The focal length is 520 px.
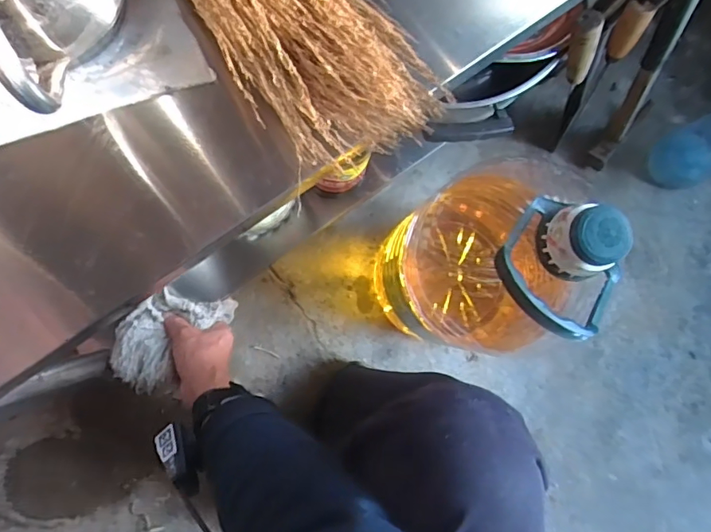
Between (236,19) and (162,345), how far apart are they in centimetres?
41.0

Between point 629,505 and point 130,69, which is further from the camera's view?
point 629,505

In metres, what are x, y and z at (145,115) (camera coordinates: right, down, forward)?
(-0.169, -0.121, 0.420)

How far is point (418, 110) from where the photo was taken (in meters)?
0.296

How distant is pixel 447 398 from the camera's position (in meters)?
0.348

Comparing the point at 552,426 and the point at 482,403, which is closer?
the point at 482,403

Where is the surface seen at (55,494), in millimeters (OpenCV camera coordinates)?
(-419, 319, 731)

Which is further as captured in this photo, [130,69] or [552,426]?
[552,426]

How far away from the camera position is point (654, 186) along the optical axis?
0.817m

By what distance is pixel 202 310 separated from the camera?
2.075 ft

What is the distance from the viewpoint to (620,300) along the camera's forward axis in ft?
2.600

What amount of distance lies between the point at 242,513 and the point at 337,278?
1.434 ft

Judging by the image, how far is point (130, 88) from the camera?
321 millimetres

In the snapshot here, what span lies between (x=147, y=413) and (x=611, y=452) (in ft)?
2.271

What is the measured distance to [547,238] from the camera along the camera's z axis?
0.379 m

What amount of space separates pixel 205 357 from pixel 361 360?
0.275m

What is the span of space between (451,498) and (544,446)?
0.564 metres

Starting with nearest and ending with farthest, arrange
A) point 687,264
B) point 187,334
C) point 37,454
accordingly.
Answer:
point 187,334
point 37,454
point 687,264

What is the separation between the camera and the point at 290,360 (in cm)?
76.1

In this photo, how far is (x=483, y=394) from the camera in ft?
1.169

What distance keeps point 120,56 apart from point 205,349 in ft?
1.085

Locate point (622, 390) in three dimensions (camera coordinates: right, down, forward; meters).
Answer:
(0.408, 0.190, 0.795)

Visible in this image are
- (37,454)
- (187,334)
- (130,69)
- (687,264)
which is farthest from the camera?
(687,264)
